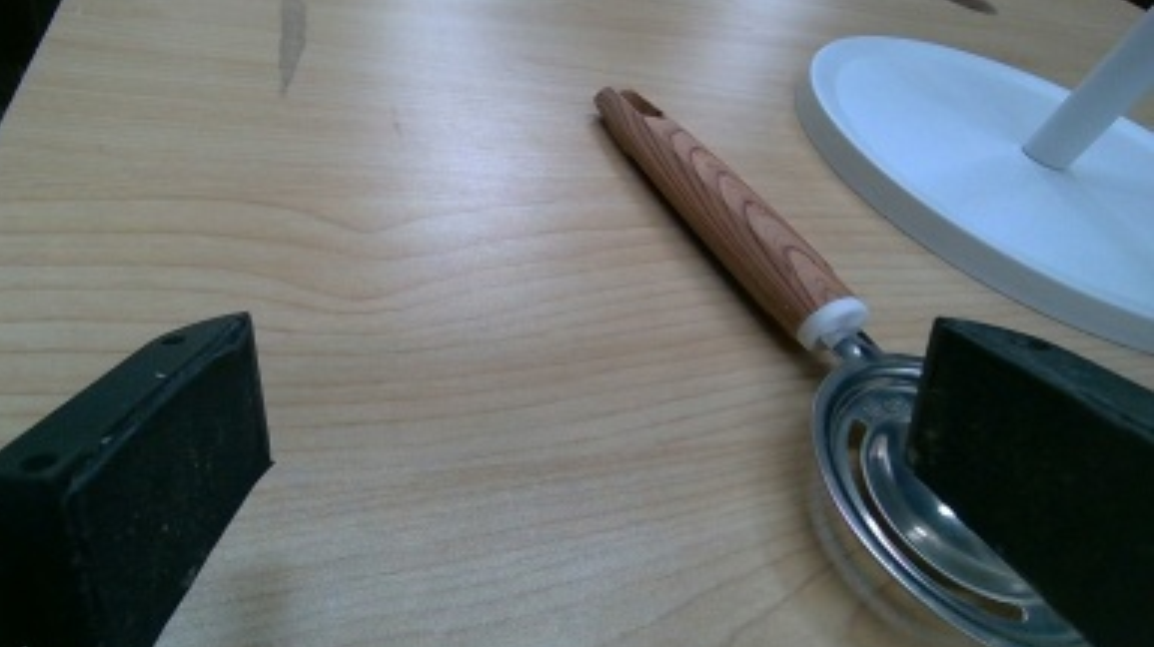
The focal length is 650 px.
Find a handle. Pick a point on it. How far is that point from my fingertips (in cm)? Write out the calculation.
Where the fingertips would meet: pixel (576, 338), depth ≈ 11.2 cm
Handle: pixel (771, 259), depth ≈ 17.4 cm
Forward = object depth − fingertip depth = 17.4 − 11.2 = 6.2 cm
Right of the fingertips ≈ 5.8 cm
Down from the fingertips ≈ -2.0 cm
Total distance = √(forward² + right² + down²) = √(6.2² + 5.8² + (-2.0)²) = 8.7 cm
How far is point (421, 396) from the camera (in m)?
0.140
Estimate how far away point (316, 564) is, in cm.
11.2
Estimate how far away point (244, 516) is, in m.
0.115
